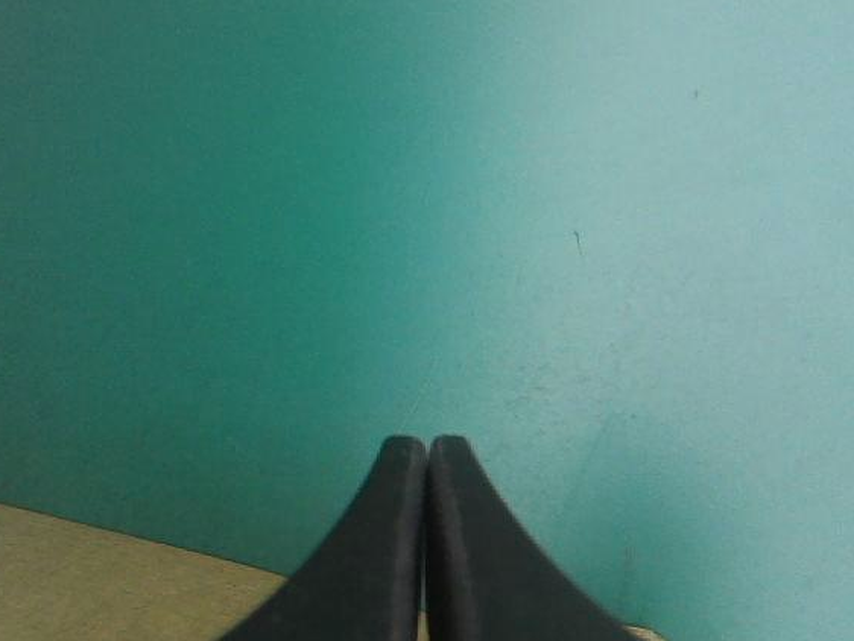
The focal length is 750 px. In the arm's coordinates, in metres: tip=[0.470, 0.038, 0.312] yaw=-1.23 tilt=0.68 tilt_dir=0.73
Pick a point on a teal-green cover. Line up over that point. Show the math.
Teal-green cover: at (388, 190)
Where the gripper would land: (562, 494)
Offset right in the image ≈ -0.086 m
Offset up in the image ≈ 0.153 m
Image right, in the arm's axes = (cos(yaw), sin(yaw)) = (cos(-1.23), sin(-1.23)) = (0.334, -0.942)
Image up, in the arm's axes = (-sin(yaw), cos(yaw)) = (0.942, 0.334)
Move = offset right · image right + offset up · image up = -0.086 · (0.334, -0.942) + 0.153 · (0.942, 0.334) = (0.115, 0.132) m
New position = tip + move = (0.470, 0.038) + (0.115, 0.132) = (0.585, 0.170) m
Length of the move = √(0.115² + 0.132²) = 0.175 m
Already lined up (within 0.02 m)? 0.175 ≥ 0.02, so no
